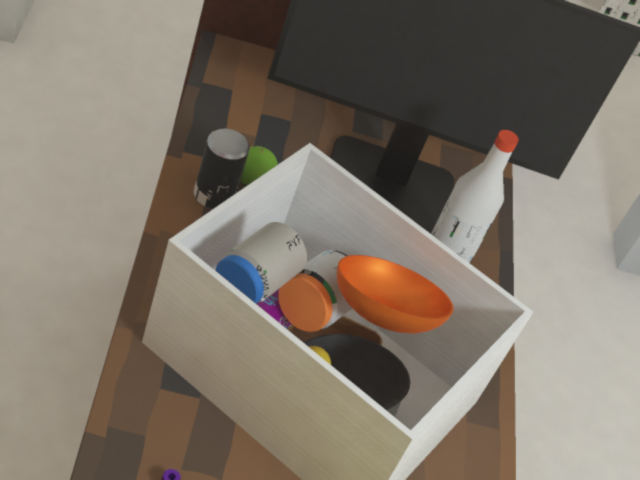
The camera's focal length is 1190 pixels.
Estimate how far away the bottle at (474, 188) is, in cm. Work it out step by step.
Physical span ~ 7.5 cm
Endpoints: (458, 179), (502, 203)
Apparent span = sqrt((502 - 458)**2 + (203 - 179)**2) = 50 px
Distance from the camera = focal length * physical span / apparent span = 1190 * 7.5 / 50 = 178.5 cm
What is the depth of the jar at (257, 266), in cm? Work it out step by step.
Physical span ~ 11.2 cm
Endpoints: (234, 285), (298, 235)
Apparent span = sqrt((298 - 234)**2 + (285 - 235)**2) = 81 px
Distance from the camera = focal length * physical span / apparent span = 1190 * 11.2 / 81 = 164.5 cm
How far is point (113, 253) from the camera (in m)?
2.695
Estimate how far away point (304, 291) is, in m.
1.611
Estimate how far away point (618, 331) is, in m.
2.959
